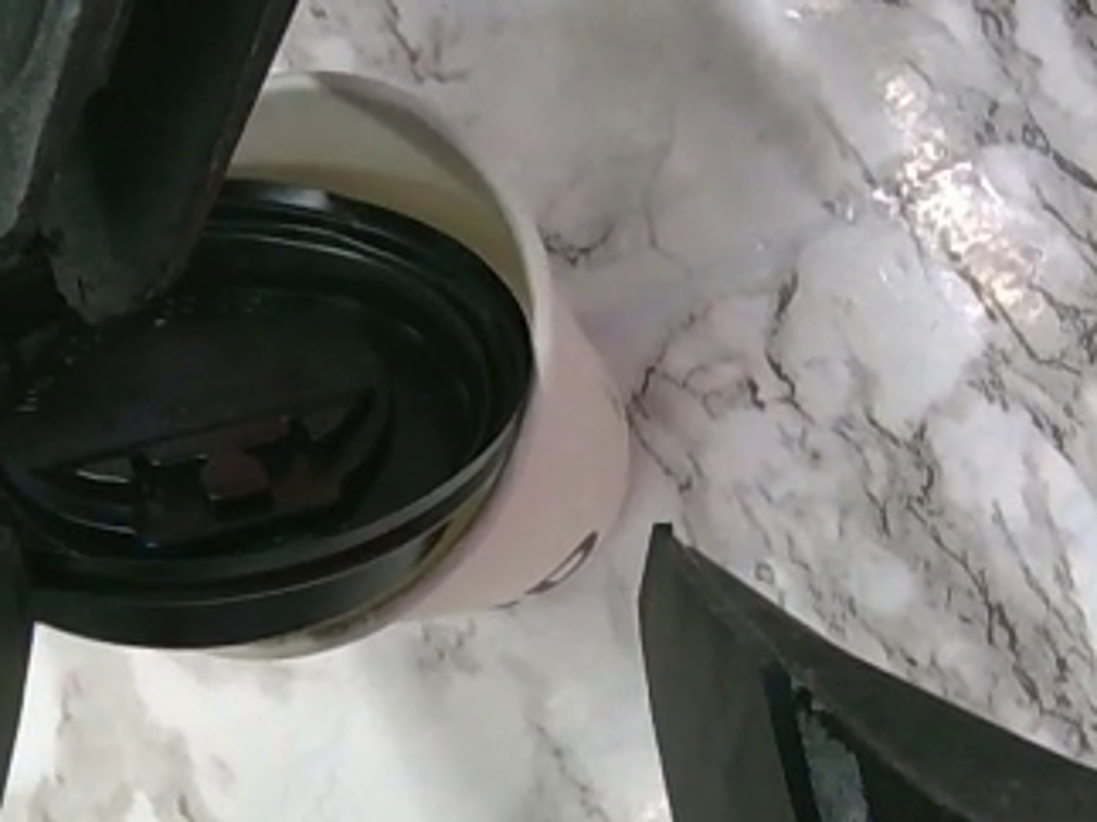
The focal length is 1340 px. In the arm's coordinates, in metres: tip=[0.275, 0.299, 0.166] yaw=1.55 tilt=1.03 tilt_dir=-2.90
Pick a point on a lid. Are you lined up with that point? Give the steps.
Lid: pixel (222, 467)
Going straight down, the gripper lands at: (397, 579)
Error right in the image ~ -0.026 m
Error up in the image ~ 0.014 m
Image right, in the arm's axes = (cos(yaw), sin(yaw)) = (cos(1.55), sin(1.55)) = (0.021, 1.000)
Image up, in the arm's axes = (-sin(yaw), cos(yaw)) = (-1.000, 0.021)
Move = error right * image right + error up * image up = -0.026 * (0.021, 1.000) + 0.014 * (-1.000, 0.021) = (-0.015, -0.026) m
Goal = tip + move = (0.275, 0.299) + (-0.015, -0.026) = (0.260, 0.273) m
Length of the move = sqrt((-0.015)**2 + (-0.026)**2) = 0.030 m
Lined up (within 0.02 m)? 0.030 >= 0.02, so no
